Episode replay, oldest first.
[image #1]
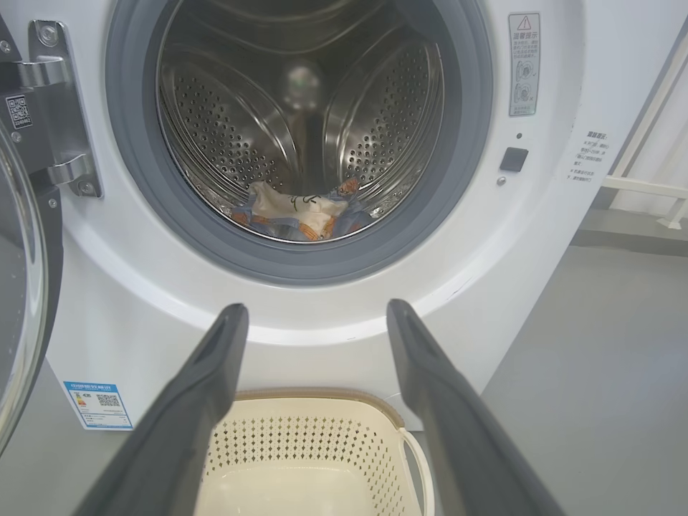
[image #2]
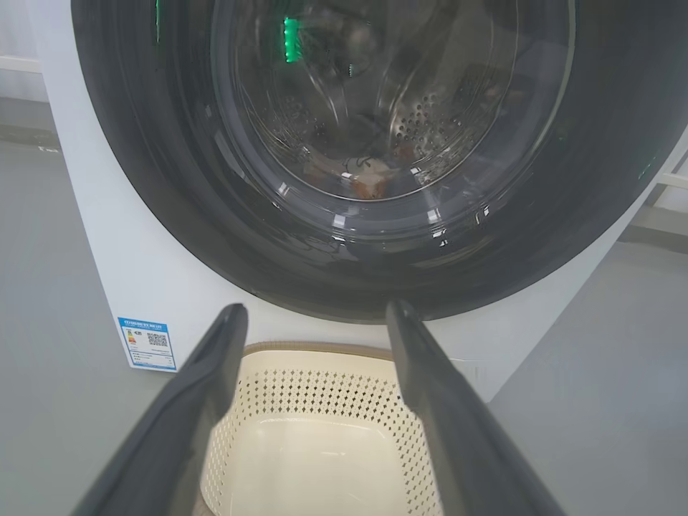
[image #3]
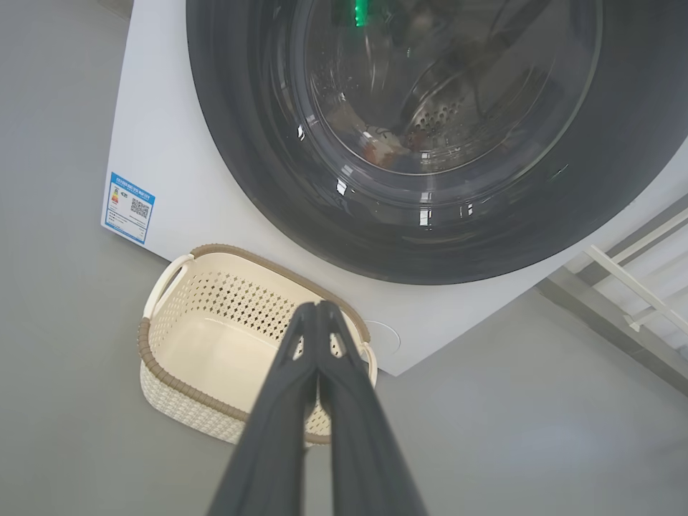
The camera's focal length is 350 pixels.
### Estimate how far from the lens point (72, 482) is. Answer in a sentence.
In this image, the depth of point (72, 482) is roughly 0.329 meters.

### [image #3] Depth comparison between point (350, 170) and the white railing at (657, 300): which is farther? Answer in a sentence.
Ranking point (350, 170) and the white railing at (657, 300) by depth, the farther comes out as the white railing at (657, 300).

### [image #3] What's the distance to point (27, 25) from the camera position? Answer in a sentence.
Point (27, 25) appears at a camera distance of 0.647 meters.

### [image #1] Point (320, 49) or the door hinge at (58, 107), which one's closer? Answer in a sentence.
From the camera's viewpoint, the closer of the door hinge at (58, 107) and point (320, 49) is the door hinge at (58, 107).

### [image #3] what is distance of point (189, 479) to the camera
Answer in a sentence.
From where the picture was taken, point (189, 479) is about 0.391 meters away.

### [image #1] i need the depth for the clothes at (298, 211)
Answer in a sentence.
The distance between the lens and the clothes at (298, 211) is 0.501 meters.

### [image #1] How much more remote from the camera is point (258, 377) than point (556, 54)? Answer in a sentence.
Along the depth axis, point (258, 377) lies beyond point (556, 54) by 0.157 meters.

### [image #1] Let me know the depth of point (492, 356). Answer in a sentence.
As far as I can tell, point (492, 356) is 0.456 meters from the camera.

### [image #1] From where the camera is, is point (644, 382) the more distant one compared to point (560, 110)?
Yes

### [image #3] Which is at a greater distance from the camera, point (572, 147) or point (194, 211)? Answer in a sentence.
Between point (572, 147) and point (194, 211), the more distant from the lens is point (194, 211).

